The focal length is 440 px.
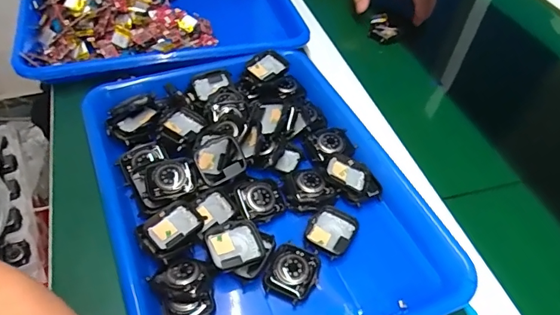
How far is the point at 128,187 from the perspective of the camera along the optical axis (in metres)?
0.392

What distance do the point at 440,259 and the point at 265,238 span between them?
0.139 meters

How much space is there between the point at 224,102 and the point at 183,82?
0.205 ft

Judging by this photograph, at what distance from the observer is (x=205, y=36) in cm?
53.2

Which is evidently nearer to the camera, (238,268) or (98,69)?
(238,268)

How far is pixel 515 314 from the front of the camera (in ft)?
1.152

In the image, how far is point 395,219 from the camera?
38.5cm

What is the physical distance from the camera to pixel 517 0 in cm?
78.9

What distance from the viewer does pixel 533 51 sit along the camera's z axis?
2.671 feet

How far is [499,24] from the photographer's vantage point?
833mm

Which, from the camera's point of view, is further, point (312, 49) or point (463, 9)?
point (463, 9)

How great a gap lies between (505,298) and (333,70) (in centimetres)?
40.3

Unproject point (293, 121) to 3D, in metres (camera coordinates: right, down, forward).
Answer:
(0.013, -0.036, 0.441)

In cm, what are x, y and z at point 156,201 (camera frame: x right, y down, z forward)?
(-10.3, 3.7, 36.9)

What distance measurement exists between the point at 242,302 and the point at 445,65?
755 mm

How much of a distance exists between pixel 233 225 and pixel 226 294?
0.176 ft

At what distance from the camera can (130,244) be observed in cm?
34.9

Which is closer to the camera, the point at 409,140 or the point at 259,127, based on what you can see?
the point at 259,127

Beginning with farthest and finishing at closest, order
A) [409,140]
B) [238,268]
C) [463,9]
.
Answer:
[409,140], [463,9], [238,268]

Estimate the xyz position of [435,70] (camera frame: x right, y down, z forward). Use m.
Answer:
(0.324, -0.182, 0.924)

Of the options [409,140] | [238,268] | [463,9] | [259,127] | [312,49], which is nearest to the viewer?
[238,268]

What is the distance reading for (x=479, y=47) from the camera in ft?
2.872

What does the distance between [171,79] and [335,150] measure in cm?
19.0
